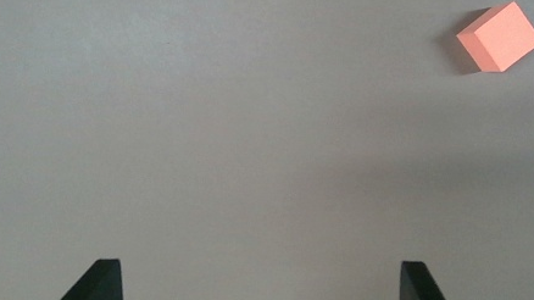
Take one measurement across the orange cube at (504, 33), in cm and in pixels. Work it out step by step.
Physical size ≈ 7.7 cm
Endpoints: (472, 57), (526, 18)
Size in the image = √((526 - 472)² + (57 - 18)²) = 67 px
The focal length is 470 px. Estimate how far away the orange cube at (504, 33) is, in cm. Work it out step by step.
Distance = focal length × physical size / size in the image = 470 × 7.7 / 67 = 54.0 cm
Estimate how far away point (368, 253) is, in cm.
65.3
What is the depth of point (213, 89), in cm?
63.4
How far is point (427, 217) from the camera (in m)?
0.647
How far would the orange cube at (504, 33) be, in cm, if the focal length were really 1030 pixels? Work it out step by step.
Distance = focal length × physical size / size in the image = 1030 × 7.7 / 67 = 118.4 cm
